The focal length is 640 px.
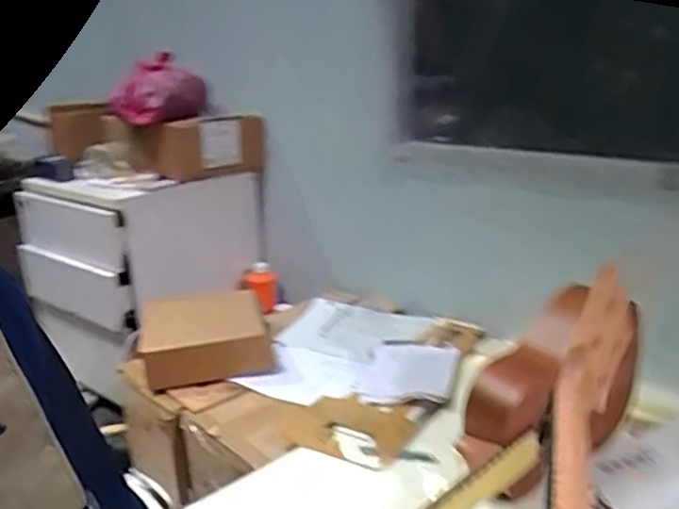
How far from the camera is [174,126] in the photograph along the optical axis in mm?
1386

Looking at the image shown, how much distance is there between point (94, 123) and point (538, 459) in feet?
4.232

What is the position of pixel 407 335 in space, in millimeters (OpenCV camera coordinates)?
(129, 152, 1200)

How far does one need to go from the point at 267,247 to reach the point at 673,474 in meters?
1.116

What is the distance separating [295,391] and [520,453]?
17.35 inches

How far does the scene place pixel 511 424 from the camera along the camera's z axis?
0.682 m

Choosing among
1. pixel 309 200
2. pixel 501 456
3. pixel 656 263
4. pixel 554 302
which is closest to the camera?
pixel 501 456

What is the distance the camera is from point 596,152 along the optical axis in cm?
105.2

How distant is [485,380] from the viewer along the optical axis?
0.733 meters

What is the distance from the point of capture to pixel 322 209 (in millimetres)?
1655

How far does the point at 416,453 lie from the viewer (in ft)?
2.638

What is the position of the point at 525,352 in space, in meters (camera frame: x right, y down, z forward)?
(0.213, 0.112, 0.727)

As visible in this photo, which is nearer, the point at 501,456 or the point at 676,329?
the point at 501,456

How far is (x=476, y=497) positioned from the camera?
0.620m

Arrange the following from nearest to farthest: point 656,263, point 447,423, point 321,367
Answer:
point 447,423 < point 656,263 < point 321,367

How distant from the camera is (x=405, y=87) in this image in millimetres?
1311

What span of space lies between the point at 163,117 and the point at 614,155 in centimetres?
93.9

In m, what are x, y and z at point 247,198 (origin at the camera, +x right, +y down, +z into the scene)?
(-0.243, -0.149, 1.684)

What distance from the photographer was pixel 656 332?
1.143 meters

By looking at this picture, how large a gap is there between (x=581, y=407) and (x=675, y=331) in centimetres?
82.0

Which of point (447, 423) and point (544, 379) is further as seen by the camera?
point (447, 423)

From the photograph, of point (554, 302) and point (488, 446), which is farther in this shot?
point (554, 302)

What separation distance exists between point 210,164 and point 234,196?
0.147 metres
